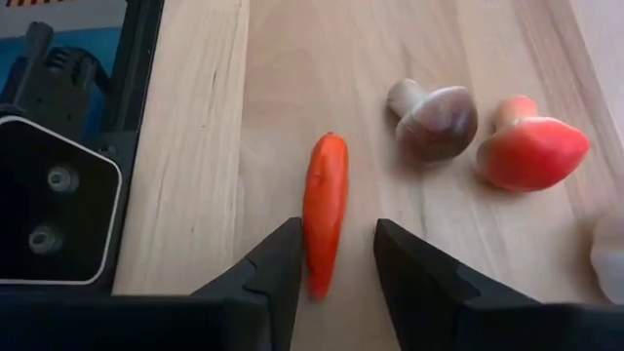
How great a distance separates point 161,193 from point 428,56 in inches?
4.32

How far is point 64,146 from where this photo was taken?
0.307 ft

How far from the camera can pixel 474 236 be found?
0.10 meters

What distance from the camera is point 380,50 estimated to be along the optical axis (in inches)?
4.76

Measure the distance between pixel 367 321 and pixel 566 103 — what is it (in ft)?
0.33

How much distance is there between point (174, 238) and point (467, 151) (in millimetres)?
103

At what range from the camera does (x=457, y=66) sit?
11.7 centimetres

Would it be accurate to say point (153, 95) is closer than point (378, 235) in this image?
No

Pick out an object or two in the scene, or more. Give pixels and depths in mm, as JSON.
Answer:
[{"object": "brown mushroom", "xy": [434, 121], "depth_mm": 93}, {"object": "red mushroom", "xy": [531, 150], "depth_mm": 89}]

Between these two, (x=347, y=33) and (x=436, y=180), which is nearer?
(x=436, y=180)

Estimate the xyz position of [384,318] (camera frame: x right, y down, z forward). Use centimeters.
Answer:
(2.1, 4.2, 9.3)

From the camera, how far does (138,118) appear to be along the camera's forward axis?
0.12 m

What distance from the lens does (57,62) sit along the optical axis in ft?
0.36

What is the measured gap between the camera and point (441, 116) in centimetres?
9.3

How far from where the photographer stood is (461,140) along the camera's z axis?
0.10 metres

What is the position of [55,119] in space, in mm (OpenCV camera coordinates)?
(-85, -19, 102)
